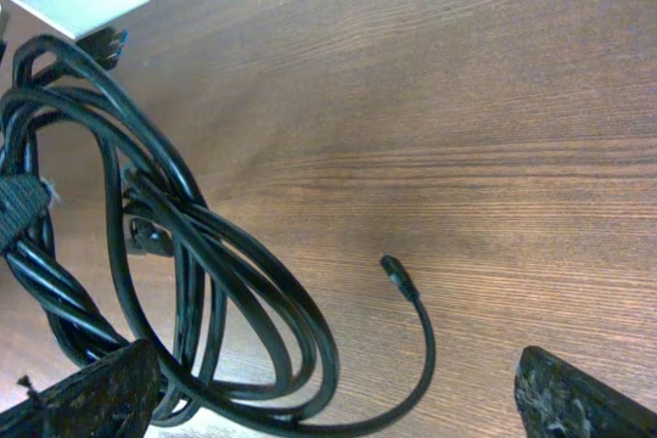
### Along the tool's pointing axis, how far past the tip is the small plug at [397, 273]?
19.5 centimeters forward.

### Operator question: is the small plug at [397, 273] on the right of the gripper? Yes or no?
Yes.

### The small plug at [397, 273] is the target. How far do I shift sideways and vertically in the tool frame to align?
4.3 centimeters right and 9.8 centimeters down.

